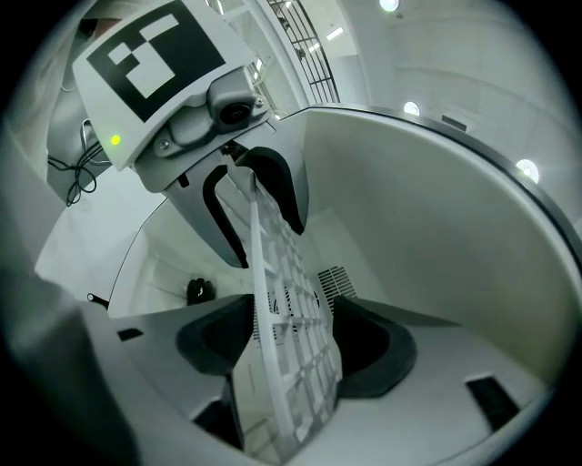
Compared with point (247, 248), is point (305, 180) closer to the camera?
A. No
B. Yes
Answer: B. Yes
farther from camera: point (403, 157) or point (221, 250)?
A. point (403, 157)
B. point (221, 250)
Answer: B. point (221, 250)
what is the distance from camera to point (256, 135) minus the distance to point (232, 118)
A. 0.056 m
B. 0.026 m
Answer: B. 0.026 m
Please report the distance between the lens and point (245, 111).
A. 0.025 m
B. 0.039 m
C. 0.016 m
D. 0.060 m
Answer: D. 0.060 m
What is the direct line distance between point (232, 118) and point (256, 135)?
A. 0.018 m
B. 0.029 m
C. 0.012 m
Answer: B. 0.029 m
